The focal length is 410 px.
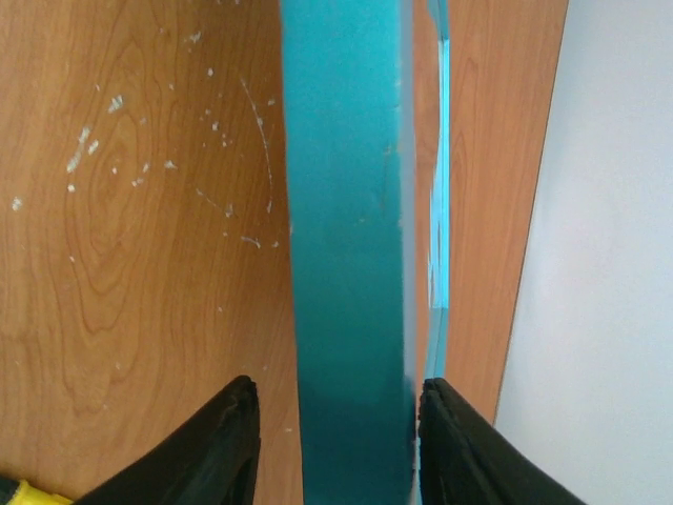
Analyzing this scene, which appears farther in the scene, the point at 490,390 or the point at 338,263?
the point at 490,390

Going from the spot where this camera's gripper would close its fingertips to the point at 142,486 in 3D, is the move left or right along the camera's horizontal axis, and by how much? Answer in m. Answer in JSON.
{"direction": "left", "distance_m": 0.026}

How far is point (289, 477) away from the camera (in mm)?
416

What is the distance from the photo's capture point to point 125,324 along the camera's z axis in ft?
1.00

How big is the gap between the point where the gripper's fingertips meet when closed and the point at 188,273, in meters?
0.26

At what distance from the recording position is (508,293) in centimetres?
62.7

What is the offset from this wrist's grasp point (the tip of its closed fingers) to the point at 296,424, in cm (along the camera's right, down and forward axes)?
(-4.2, 14.2, 31.7)

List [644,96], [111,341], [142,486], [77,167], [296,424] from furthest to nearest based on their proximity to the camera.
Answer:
[644,96]
[296,424]
[111,341]
[77,167]
[142,486]

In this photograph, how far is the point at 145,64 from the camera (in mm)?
293

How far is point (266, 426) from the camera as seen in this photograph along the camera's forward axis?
1.287ft

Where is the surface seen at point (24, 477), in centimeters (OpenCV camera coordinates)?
(-21.4, 15.5, 28.0)

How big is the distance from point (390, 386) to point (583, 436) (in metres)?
0.65

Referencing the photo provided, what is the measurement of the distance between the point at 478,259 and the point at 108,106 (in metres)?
0.47

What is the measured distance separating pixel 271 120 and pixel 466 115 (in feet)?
0.90

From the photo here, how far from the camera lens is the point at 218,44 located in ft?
1.06

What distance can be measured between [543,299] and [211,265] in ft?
1.72

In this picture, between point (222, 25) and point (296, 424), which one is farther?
point (296, 424)

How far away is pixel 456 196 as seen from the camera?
20.51 inches

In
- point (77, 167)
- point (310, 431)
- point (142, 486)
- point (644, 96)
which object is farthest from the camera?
point (644, 96)

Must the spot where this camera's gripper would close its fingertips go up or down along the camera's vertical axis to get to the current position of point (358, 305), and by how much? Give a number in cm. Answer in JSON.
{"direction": "up", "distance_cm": 2.3}

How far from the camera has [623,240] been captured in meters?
0.56

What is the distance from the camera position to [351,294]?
0.07 m

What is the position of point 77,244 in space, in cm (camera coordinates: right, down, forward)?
(-17.9, -0.4, 28.2)

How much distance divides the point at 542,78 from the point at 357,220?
67.2 centimetres

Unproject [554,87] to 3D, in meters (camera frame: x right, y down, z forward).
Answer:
(0.351, -0.261, 0.654)

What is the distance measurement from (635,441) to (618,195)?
1.071ft
